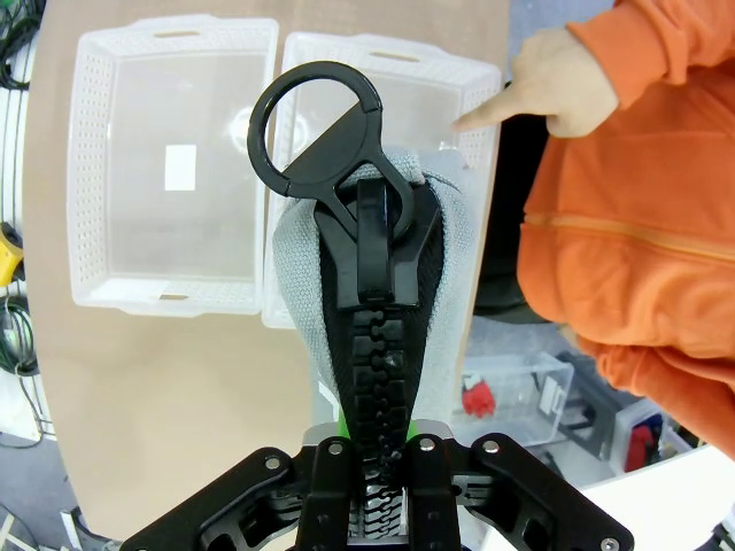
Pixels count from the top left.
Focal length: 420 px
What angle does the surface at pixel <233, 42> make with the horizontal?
84°
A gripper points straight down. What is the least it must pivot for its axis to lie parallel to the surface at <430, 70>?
5°
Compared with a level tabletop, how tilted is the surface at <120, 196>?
0°
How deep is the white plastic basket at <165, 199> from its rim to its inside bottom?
0.072 meters
